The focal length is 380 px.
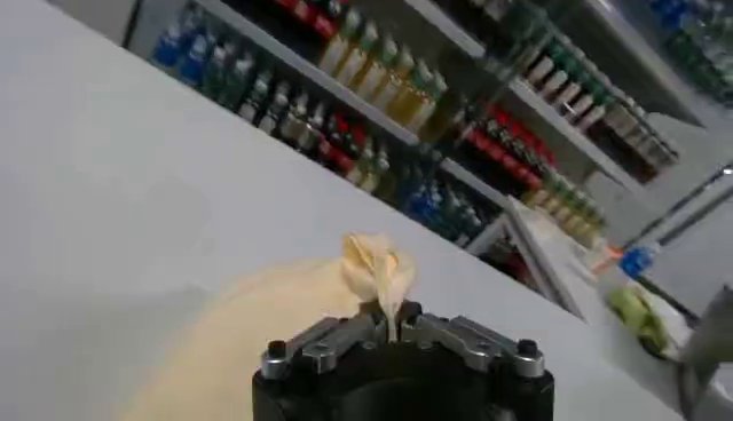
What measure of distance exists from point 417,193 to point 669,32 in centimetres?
103.4

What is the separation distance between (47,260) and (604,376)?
813 mm

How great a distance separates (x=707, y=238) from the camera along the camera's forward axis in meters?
2.84

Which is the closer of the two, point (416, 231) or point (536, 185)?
point (416, 231)

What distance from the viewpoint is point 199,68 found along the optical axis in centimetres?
118.6

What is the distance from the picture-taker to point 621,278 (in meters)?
1.08

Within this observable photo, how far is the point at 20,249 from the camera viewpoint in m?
0.24

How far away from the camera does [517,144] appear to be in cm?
143.3

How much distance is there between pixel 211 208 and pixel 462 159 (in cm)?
120.6

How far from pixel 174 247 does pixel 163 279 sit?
0.113ft

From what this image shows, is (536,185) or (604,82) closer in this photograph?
(604,82)

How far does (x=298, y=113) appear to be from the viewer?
129.5cm

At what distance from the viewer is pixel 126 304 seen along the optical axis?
25.2cm

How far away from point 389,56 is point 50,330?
3.928ft

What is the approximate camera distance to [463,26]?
1.23m

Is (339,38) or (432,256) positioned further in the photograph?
(339,38)

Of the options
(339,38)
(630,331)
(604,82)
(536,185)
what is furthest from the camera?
(536,185)

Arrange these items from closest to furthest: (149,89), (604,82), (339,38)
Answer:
(149,89), (339,38), (604,82)

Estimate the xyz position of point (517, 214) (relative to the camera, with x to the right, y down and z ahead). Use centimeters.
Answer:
(48.7, -0.4, 122.9)

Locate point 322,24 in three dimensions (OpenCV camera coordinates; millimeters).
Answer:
(-139, -590, 1162)

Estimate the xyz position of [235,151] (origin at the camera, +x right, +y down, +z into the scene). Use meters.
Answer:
(-0.161, -0.078, 0.460)

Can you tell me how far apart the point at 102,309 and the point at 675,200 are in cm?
194.6

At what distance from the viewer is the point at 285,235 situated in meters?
0.41
